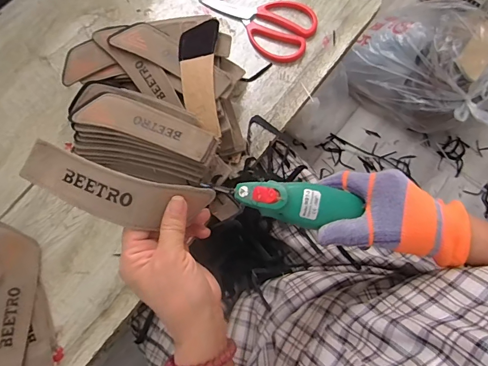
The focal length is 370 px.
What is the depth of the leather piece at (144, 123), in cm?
43.9
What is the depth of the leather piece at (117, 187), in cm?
31.8
